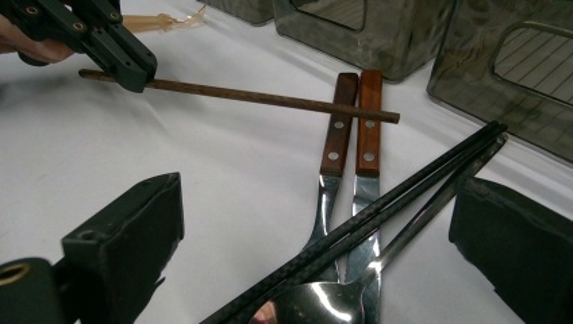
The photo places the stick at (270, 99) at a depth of 18.5 centimetres.
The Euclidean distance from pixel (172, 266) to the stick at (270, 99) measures 11.0 centimetres.
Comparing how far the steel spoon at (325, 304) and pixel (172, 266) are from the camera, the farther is pixel (172, 266).
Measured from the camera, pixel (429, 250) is 13.5 centimetres away.
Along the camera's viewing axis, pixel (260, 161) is 18.6 centimetres out.
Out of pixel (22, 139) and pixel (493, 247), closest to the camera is pixel (493, 247).
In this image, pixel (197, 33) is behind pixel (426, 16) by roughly 13.1 centimetres.
